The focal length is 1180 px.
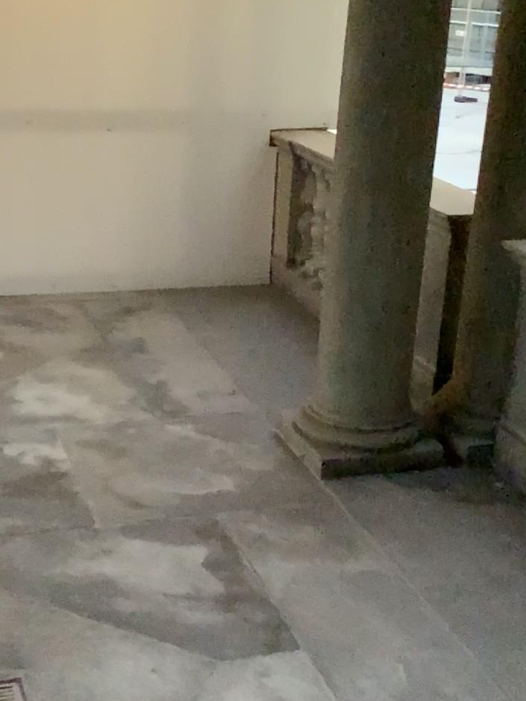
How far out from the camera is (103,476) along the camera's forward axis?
483 centimetres

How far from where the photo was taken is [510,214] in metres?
5.05

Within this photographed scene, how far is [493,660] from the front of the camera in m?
3.76

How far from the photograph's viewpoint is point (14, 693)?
345 centimetres

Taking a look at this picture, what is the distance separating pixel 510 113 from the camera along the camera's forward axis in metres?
5.03

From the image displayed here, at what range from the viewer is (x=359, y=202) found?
4772 millimetres

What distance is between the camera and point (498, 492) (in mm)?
4954

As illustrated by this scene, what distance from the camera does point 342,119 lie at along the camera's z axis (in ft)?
15.5

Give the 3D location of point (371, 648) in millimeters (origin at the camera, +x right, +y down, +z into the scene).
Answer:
(348, 961, 3793)

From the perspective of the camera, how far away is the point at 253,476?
16.2ft
